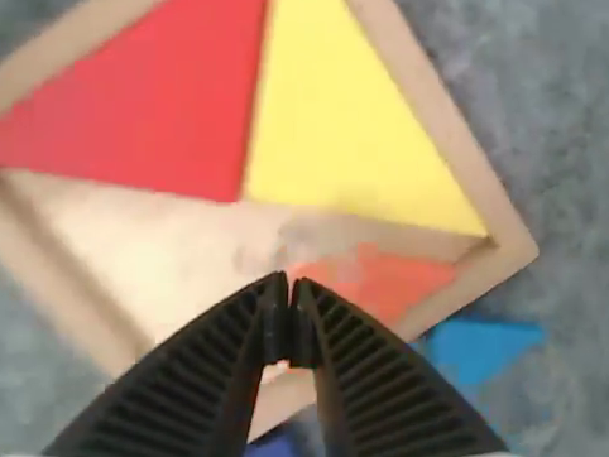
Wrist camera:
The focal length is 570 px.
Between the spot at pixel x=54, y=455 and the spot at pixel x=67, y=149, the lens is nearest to the spot at pixel x=54, y=455.
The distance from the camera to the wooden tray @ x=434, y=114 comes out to 15.1 centimeters.
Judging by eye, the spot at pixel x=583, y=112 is 16.2 centimeters from the camera.
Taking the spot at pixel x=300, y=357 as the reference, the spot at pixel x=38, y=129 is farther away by 2.4 centimeters.
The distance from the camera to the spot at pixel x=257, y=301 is 11.6 centimeters.
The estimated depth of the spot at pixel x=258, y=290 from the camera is 11.9 centimeters.
